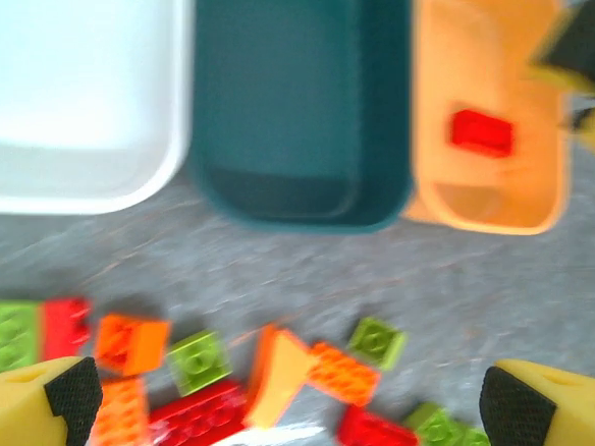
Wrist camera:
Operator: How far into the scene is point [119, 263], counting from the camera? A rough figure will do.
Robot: About 27 cm.
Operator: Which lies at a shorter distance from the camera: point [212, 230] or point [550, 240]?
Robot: Point [212, 230].
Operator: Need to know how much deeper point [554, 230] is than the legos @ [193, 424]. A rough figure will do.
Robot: About 17 cm.
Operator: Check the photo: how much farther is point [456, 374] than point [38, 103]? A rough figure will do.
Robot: About 12 cm.
